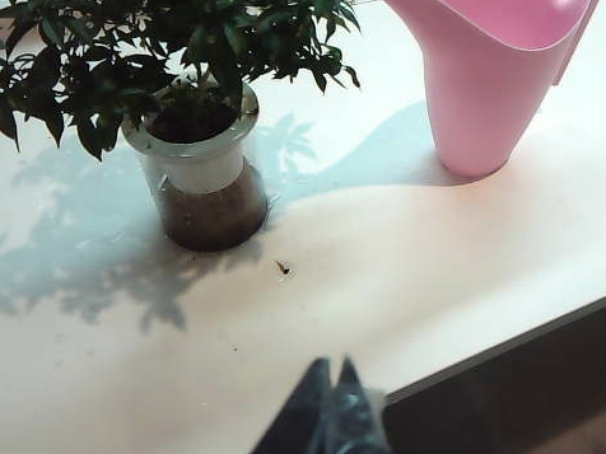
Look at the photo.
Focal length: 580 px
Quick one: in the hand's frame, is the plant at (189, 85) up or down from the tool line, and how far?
It's 11.0 cm down.
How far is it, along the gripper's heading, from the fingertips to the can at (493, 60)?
Roughly 40.2 cm.
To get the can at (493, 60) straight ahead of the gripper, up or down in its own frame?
Move down.
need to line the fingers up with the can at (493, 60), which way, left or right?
Going by the photo, right.
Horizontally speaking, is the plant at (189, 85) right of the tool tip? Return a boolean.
False
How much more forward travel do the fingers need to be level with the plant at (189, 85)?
Around 38.9 cm forward.
